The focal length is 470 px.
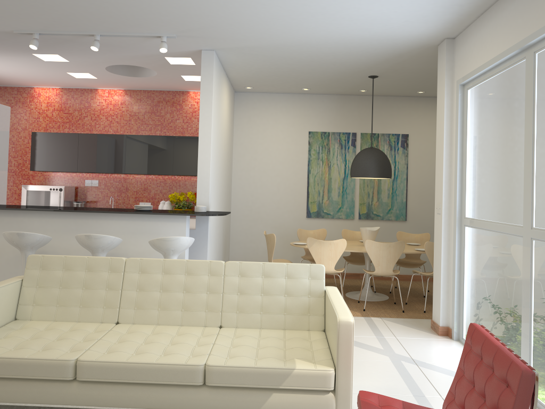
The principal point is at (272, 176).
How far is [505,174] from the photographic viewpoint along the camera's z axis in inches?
156

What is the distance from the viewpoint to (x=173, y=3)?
4.37 meters

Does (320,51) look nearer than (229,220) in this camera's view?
Yes

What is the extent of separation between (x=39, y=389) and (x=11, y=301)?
37.4 inches

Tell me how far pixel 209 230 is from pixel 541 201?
12.0ft

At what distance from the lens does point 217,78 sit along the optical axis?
6113 millimetres

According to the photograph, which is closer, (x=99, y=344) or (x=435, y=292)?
(x=99, y=344)

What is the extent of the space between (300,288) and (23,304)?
213cm

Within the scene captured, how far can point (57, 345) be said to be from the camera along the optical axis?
10.0ft

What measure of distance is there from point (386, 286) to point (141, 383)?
5.41 m

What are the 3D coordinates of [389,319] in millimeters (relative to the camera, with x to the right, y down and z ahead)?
(1388, 1694, 5599)

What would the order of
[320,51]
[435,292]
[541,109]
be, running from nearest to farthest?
[541,109] → [435,292] → [320,51]

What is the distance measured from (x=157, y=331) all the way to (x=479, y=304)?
2.94 m

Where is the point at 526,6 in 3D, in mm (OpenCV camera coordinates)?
(1930, -1290, 3579)

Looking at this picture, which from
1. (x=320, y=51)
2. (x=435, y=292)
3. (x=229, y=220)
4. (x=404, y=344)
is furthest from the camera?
(x=229, y=220)

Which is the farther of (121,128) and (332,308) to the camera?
(121,128)

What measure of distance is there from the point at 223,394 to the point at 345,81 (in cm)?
544

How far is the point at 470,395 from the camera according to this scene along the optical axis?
7.43 feet

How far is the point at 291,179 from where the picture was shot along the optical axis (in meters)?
8.22

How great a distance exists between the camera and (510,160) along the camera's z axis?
3.90m

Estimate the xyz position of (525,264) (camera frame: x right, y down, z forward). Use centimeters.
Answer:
(192, 67, 358)

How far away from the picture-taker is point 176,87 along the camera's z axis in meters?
8.08

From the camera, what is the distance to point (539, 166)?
345cm
